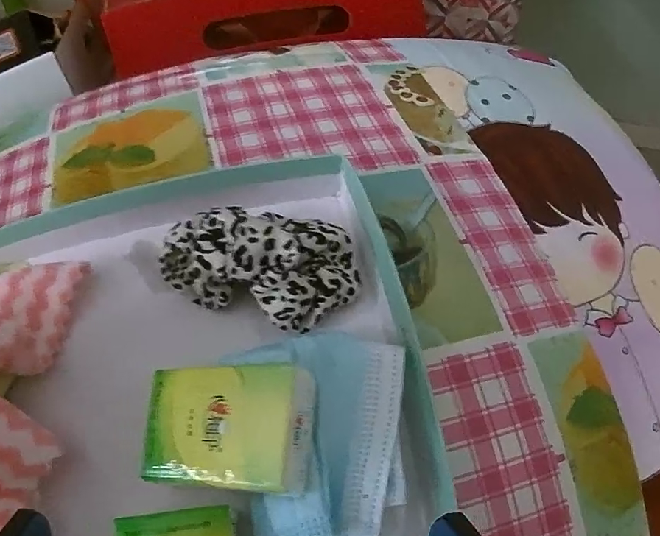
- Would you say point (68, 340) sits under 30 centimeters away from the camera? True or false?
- True.
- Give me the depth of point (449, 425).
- Around 19.0 centimeters.
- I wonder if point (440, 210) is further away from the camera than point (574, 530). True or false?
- True.
